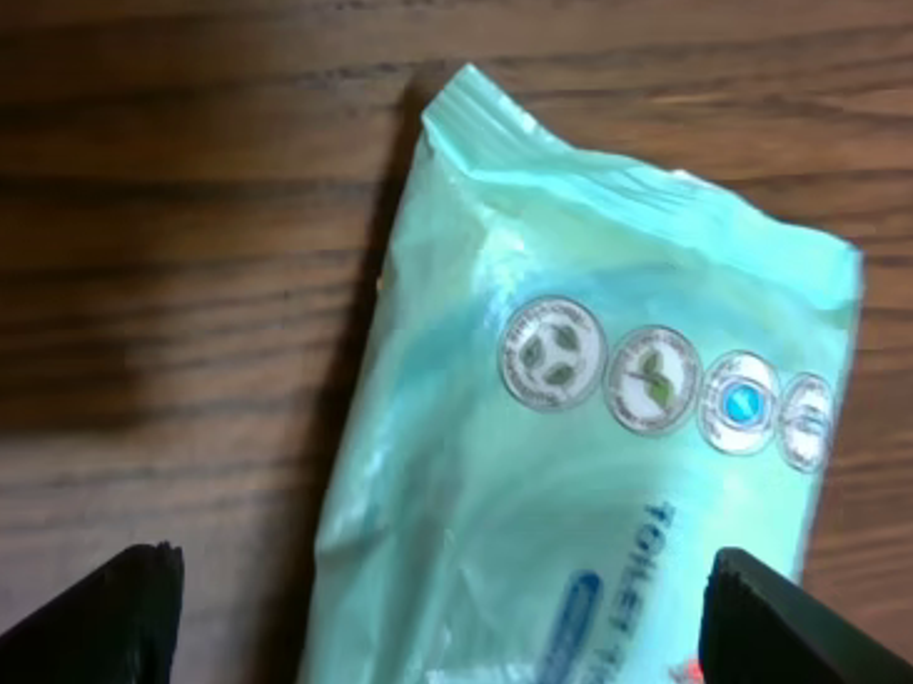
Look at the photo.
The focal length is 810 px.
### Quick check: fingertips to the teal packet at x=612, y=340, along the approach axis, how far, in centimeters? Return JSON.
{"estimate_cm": 2.7}

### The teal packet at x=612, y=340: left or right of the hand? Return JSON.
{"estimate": "right"}

